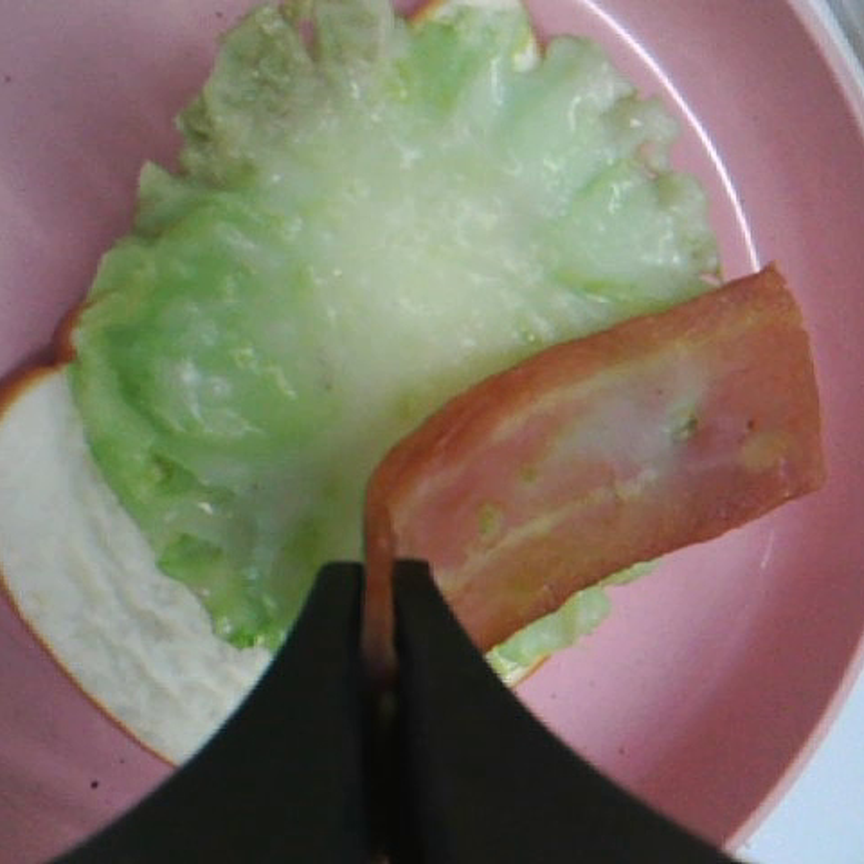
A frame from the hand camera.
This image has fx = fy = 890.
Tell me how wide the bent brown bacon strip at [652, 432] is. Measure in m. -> 0.040m.
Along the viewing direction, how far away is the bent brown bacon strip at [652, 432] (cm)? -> 15.3cm.
